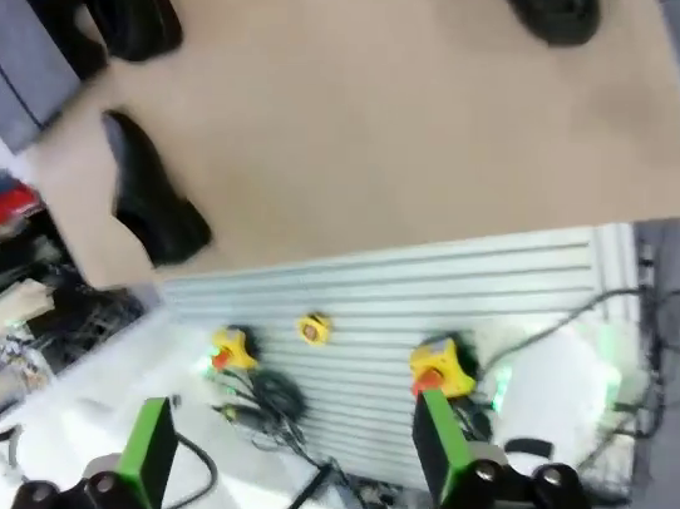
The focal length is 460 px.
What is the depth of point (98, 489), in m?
0.091
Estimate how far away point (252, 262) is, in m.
0.654
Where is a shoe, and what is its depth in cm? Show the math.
Location: (171, 230)
Opposite edges: (114, 207), (165, 172)
Apparent size = √((165 - 114)² + (207 - 172)²) = 62 px
Actual size ≈ 9.2 cm
Depth = focal length × actual size / apparent size = 460 × 9.2 / 62 = 68.3 cm
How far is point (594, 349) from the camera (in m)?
0.502
